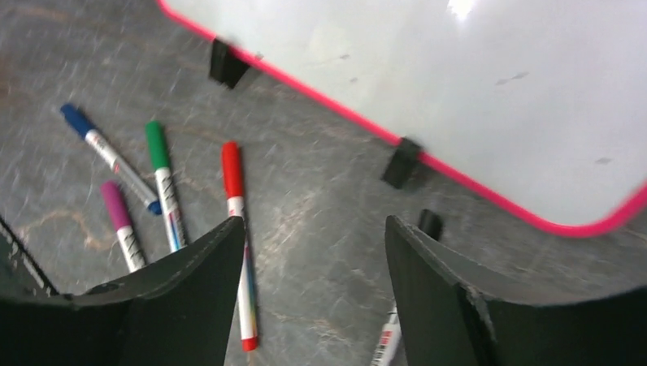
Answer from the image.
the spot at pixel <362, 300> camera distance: 8.6 inches
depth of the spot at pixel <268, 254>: 9.4 inches
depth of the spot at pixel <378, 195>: 9.1 inches
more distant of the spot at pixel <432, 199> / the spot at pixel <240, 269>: the spot at pixel <432, 199>
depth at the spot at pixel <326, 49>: 8.3 inches
